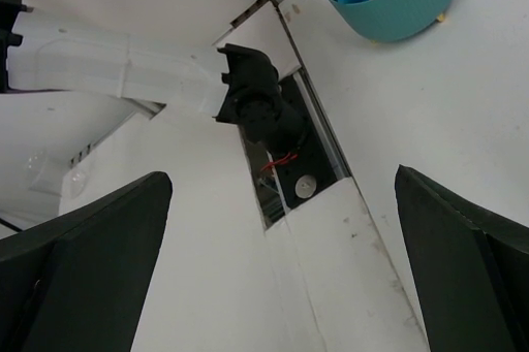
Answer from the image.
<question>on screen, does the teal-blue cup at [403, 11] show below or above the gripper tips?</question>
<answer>Above</answer>
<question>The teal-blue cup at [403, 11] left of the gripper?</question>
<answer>Nope</answer>
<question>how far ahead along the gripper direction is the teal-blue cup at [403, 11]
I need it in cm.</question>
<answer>Roughly 30.4 centimeters</answer>
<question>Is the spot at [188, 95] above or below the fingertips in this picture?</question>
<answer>Above</answer>
